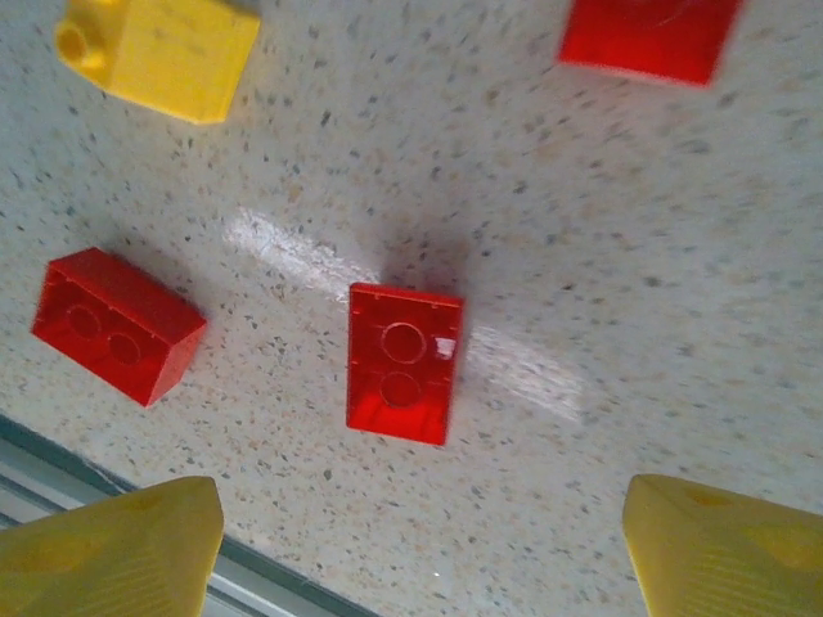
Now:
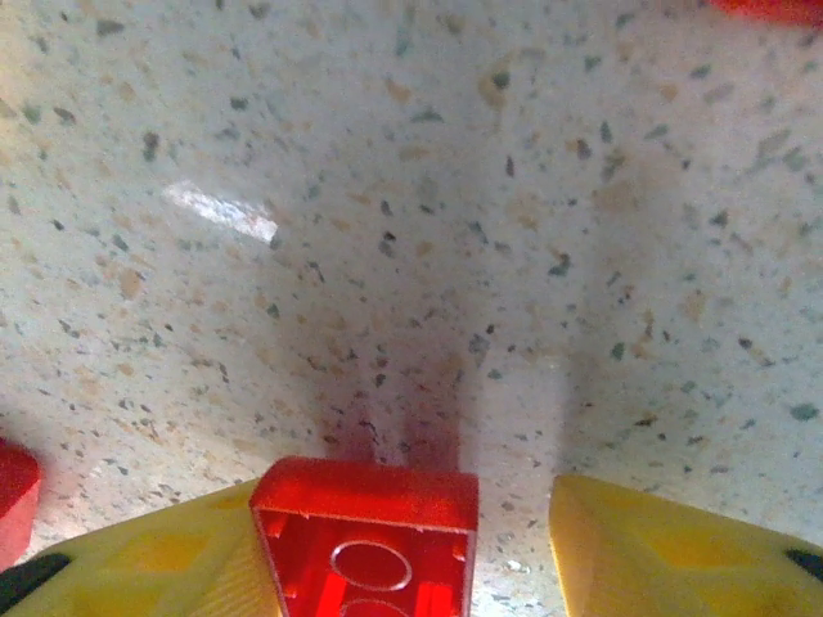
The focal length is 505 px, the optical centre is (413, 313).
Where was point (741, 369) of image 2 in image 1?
[615, 252]
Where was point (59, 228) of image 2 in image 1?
[266, 160]
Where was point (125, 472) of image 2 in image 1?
[255, 326]
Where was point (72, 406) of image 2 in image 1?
[237, 275]
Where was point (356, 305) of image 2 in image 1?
[414, 208]
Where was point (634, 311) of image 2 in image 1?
[557, 215]
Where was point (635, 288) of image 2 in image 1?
[557, 202]
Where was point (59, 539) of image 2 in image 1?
[194, 386]
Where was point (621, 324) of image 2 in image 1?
[551, 223]
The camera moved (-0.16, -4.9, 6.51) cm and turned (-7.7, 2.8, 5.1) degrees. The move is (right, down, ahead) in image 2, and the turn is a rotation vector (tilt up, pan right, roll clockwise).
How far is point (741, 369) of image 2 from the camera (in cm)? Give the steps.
In image 1: (615, 252)
Lens distortion: small
Without the rotation = (615, 252) rotated by (7.7, -2.8, -5.1) degrees = (583, 166)
Parallax in y = 166 - 369 = -203 px
Pixels from centre = 166 - 313 = -147 px
Depth = (focal length * move down - pixels from centre * move ahead) / parallax = (505 * (-4.9) - (-147) * 6.51) / (-203) = (-2474.5 - (-956.97)) / (-203) = -1517.53 / (-203) = 7.5 cm
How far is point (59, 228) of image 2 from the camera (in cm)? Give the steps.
In image 1: (266, 160)
Lens distortion: small
Without the rotation = (266, 160) rotated by (7.7, -2.8, -5.1) degrees = (213, 95)
Parallax in x = 213 - 59 = 154 px
Pixels from centre = 213 - 413 = -200 px
Depth = (focal length * move right - pixels from centre * move ahead) / parallax = (505 * (-0.16) - (-200) * 6.51) / 154 = (-80.8 - (-1302)) / 154 = 1221.2 / 154 = 7.9 cm
